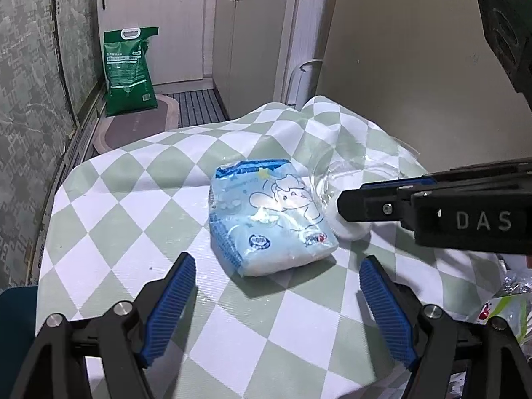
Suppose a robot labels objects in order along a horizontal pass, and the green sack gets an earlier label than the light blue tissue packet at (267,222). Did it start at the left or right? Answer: left
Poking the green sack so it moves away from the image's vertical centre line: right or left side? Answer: right
